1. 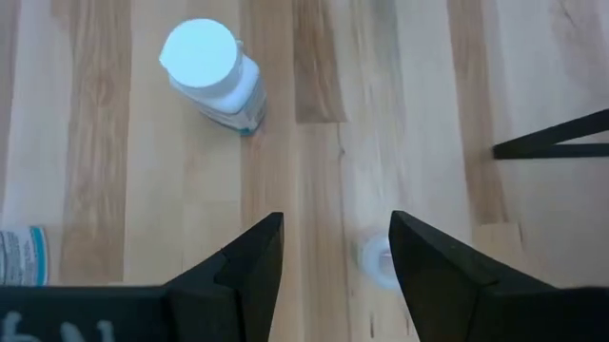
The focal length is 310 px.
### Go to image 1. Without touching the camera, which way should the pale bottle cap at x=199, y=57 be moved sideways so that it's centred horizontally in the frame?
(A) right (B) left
A

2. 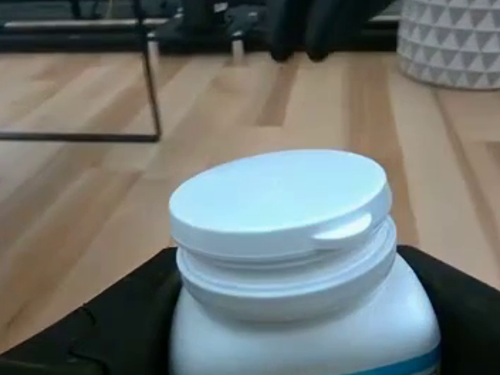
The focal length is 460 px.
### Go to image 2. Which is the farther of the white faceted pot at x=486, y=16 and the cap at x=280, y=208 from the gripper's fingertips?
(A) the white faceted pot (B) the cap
A

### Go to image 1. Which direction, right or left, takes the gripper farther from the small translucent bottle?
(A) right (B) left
A

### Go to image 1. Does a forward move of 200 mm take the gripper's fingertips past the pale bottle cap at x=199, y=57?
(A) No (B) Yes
B

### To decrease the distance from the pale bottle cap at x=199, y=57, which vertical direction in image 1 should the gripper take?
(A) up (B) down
A

